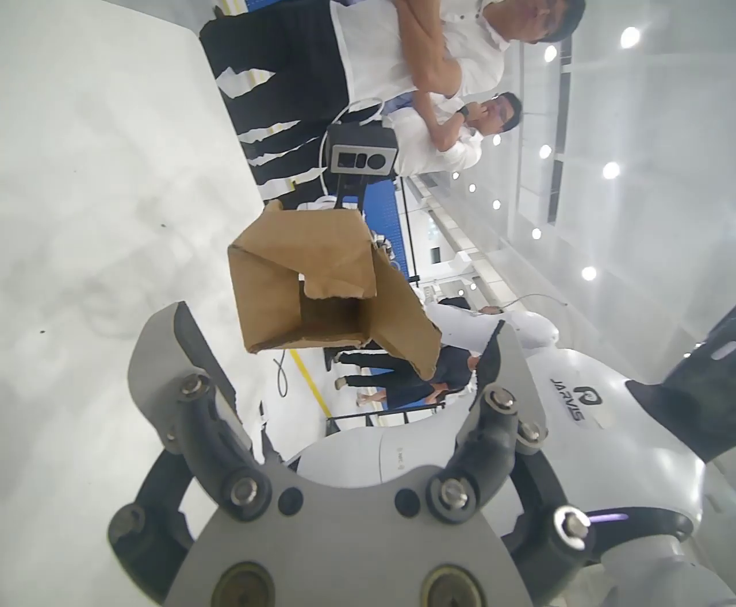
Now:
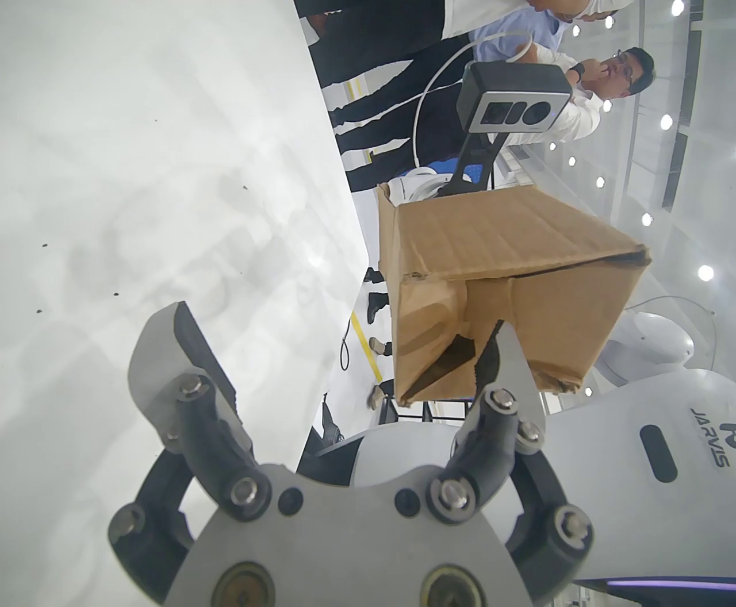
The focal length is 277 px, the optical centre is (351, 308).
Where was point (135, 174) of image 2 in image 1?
[62, 204]
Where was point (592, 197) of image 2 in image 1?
[491, 217]
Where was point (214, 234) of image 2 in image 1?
[135, 256]
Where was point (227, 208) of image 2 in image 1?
[147, 232]
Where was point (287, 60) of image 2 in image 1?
[202, 102]
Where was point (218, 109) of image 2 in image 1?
[136, 146]
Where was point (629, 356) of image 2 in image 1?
hidden
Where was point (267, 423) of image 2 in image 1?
hidden
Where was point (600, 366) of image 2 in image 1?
hidden
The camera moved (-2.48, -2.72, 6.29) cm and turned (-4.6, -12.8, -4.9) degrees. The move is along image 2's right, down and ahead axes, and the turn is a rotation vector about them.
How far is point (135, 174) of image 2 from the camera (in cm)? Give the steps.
Same point in image 1: (62, 204)
Lens distortion: too large to triangulate
Depth ≈ 21.0 cm
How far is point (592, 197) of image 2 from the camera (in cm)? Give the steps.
Same point in image 1: (491, 217)
Lens distortion: too large to triangulate
Depth ≈ 441.2 cm
